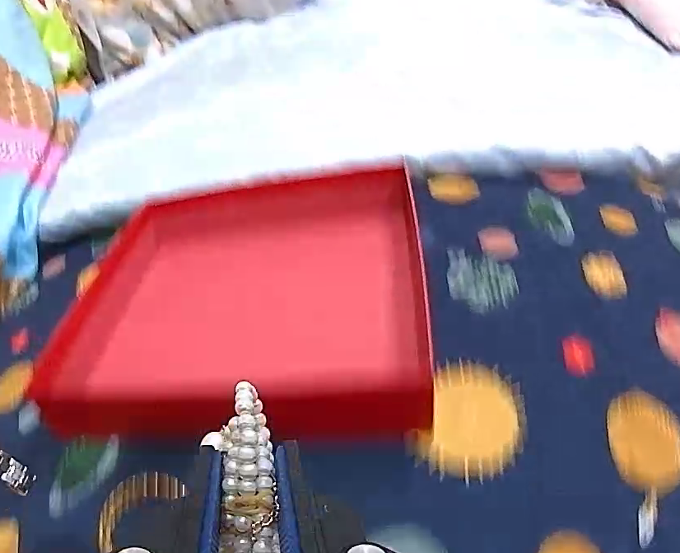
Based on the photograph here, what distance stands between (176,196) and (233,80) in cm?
43.0

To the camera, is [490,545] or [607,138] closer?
[490,545]

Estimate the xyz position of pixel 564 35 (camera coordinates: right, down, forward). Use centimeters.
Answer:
(44.2, -46.2, 83.3)

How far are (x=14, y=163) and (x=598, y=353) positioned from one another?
0.67m

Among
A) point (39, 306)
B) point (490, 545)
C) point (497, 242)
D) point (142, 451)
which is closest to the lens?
point (490, 545)

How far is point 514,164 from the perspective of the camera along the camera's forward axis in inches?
18.36

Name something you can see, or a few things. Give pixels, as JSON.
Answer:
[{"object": "pearl strand", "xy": [252, 508]}]

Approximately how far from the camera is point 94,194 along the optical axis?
52.1 cm

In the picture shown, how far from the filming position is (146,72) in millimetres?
950

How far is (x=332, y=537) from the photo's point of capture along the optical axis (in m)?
0.08

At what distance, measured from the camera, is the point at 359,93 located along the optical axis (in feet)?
2.06

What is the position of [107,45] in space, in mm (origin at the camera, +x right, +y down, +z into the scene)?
(-549, -598, 1092)

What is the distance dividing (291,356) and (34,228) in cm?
37.2

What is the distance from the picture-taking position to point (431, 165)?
1.547ft

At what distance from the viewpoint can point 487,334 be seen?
31.6 cm

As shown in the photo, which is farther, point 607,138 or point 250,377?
point 607,138

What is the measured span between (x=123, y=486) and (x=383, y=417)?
6.05 inches

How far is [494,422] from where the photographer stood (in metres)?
0.26
